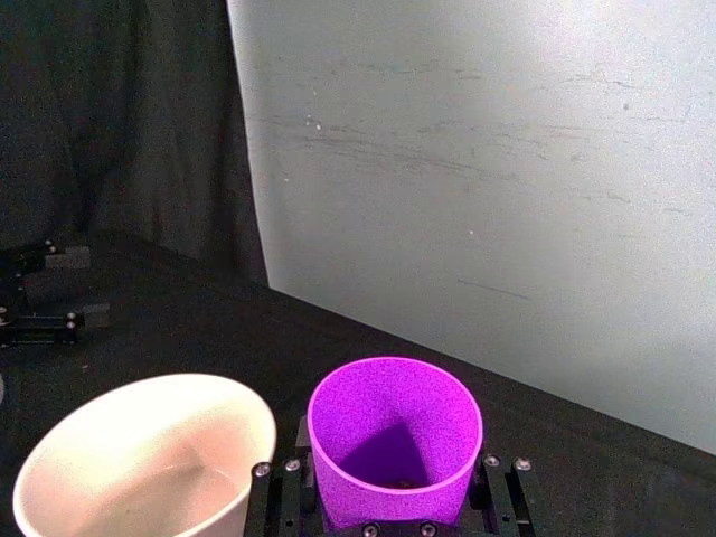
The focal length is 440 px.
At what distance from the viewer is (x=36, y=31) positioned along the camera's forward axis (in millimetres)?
698

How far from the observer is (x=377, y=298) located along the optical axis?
89.5 centimetres

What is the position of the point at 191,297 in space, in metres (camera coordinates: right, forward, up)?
(-0.221, 0.589, -0.037)

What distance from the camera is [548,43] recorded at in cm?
58.4

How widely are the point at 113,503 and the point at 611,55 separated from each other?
0.692m

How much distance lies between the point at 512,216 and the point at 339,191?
0.334 meters

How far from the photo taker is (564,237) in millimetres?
652

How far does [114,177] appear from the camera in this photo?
0.837m

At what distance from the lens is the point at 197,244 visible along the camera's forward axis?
936 mm

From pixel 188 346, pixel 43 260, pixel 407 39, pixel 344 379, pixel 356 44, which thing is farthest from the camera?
pixel 356 44

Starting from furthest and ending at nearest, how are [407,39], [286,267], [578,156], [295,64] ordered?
1. [286,267]
2. [295,64]
3. [407,39]
4. [578,156]

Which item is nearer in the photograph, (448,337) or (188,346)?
(188,346)

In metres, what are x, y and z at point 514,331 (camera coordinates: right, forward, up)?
(0.267, 0.749, -0.107)

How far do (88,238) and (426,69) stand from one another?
649 mm

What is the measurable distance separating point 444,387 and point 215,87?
83.8cm

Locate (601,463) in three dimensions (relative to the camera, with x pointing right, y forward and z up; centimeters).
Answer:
(19.2, 34.3, -15.3)

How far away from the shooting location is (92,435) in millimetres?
278

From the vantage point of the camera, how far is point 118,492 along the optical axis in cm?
28.8

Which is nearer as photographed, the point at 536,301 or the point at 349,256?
the point at 536,301

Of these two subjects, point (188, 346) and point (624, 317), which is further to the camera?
point (624, 317)

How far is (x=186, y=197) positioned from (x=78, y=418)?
2.303ft

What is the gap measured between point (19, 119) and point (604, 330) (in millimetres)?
995

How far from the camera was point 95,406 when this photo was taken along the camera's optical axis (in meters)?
0.282
